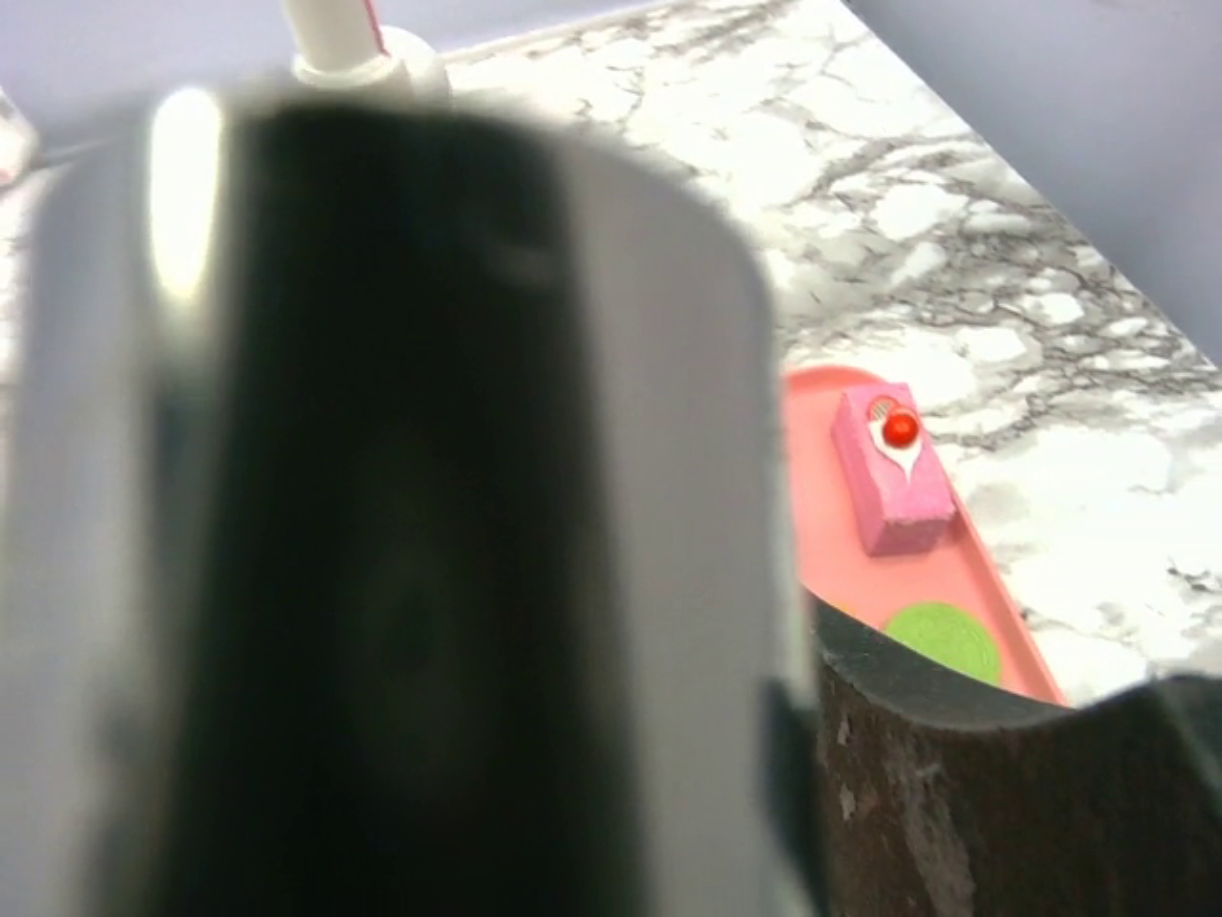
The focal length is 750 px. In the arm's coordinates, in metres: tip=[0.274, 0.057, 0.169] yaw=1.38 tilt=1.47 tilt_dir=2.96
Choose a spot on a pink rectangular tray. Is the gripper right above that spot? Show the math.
Pink rectangular tray: pixel (867, 587)
Going straight down, the gripper lands at: (646, 753)
Offset right in the picture ≈ 0.092 m
Offset up in the picture ≈ 0.062 m
Picture right, in the arm's axes = (cos(yaw), sin(yaw)) = (cos(1.38), sin(1.38)) = (0.190, 0.982)
Picture up, in the arm's axes = (-sin(yaw), cos(yaw)) = (-0.982, 0.190)
Move = offset right × picture right + offset up × picture up = 0.092 × (0.190, 0.982) + 0.062 × (-0.982, 0.190) = (-0.043, 0.102) m
Target = tip + move = (0.274, 0.057) + (-0.043, 0.102) = (0.231, 0.159) m
Length of the move = √((-0.043)² + 0.102²) = 0.111 m
Lined up (within 0.02 m)? 0.111 ≥ 0.02, so no
